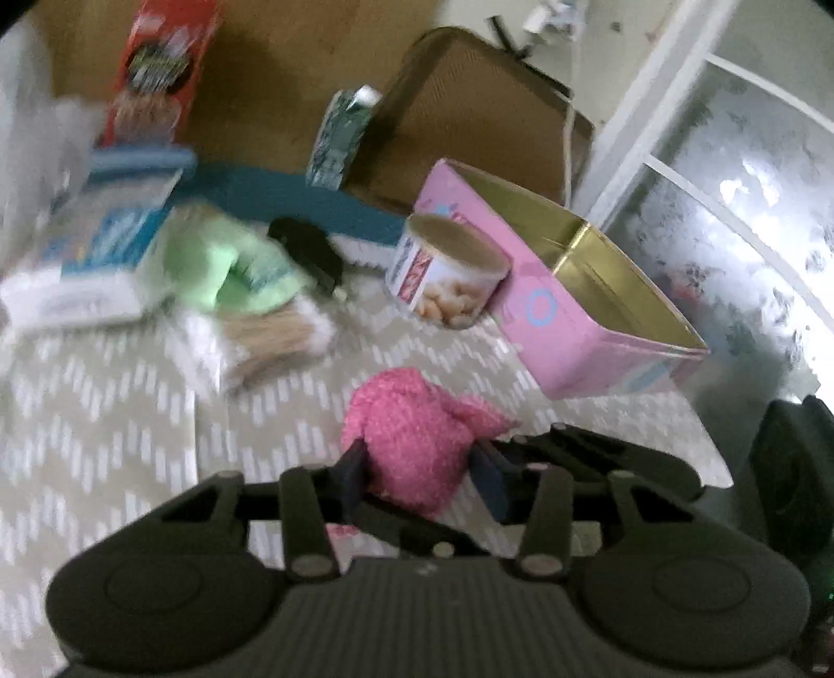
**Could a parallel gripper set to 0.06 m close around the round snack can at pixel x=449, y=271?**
no

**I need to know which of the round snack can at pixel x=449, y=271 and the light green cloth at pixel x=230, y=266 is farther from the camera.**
The round snack can is further away.

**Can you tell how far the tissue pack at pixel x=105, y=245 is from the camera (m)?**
Roughly 0.128 m.

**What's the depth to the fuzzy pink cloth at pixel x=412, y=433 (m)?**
0.133 m.

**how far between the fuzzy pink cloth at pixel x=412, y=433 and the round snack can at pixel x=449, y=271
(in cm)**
I'd say 15.2 cm.

